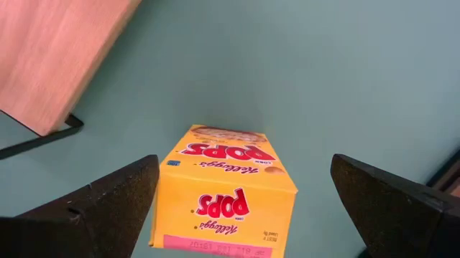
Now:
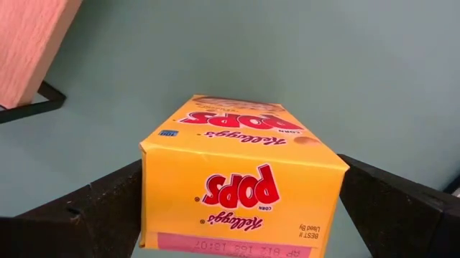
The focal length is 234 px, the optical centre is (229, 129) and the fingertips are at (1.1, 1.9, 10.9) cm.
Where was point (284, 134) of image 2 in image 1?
[259, 164]
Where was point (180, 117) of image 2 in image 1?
[181, 148]
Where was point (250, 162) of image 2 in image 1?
[229, 186]
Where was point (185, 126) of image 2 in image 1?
[185, 157]
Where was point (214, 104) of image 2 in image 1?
[208, 136]
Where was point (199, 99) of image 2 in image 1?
[197, 130]
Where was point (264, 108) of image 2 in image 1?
[249, 139]
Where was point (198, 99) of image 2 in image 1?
[196, 130]
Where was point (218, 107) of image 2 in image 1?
[211, 138]
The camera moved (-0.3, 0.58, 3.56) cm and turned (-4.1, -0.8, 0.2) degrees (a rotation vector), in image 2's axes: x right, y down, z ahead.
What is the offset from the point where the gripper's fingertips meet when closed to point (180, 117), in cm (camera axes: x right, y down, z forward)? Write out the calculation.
Match in image 1: (181, 148)
Lens distortion: small, but the shift is too small to rely on once the turn is undone
Estimated depth ≈ 11.3 cm
Right of the camera = (x − centre x) × depth / focal length = (180 − 229) × 11.3 / 234 = -2.4 cm
Down from the camera = (y − centre y) × depth / focal length = (117 − 129) × 11.3 / 234 = -0.6 cm
Offset = (right, down, depth) − fingertips = (-2.4, -0.6, 11.3) − (1.1, 1.9, 10.9) = (-3.5, -2.5, 0.4) cm
If I closed now, would that point be between the fingertips? no
